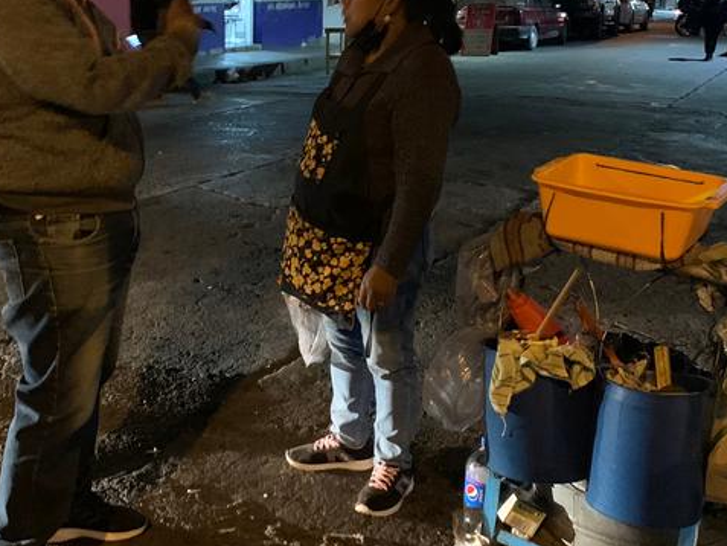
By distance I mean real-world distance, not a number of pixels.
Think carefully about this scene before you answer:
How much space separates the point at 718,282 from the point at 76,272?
1703mm

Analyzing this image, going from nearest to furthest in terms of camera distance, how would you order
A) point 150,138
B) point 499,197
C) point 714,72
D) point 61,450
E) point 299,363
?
point 61,450 < point 299,363 < point 499,197 < point 150,138 < point 714,72

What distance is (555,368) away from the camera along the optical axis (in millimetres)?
2413

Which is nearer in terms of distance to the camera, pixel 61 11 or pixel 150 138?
pixel 61 11

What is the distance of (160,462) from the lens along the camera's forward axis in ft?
11.5

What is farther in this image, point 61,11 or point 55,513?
point 55,513

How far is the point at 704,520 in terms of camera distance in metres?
2.70

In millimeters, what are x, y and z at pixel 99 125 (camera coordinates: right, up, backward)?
(-684, 381, -2343)

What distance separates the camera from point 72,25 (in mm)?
2164

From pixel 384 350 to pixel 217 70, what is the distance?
12754 mm

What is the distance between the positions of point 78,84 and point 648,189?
64.3 inches

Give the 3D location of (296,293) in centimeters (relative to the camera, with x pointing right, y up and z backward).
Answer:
(-23, -7, -311)

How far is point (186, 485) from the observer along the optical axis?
3353 mm

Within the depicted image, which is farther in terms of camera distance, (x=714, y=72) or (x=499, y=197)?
(x=714, y=72)

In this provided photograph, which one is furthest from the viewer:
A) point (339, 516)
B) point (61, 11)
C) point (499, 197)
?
point (499, 197)

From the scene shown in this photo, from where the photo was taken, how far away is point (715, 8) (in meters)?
20.0

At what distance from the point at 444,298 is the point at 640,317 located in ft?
3.51

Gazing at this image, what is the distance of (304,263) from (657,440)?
4.04 ft

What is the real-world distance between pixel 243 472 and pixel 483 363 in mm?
1201

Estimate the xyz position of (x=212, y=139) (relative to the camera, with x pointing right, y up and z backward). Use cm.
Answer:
(-161, 142, -972)

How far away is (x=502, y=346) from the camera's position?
245 cm

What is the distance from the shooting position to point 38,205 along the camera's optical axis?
233 cm

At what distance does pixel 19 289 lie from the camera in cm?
241
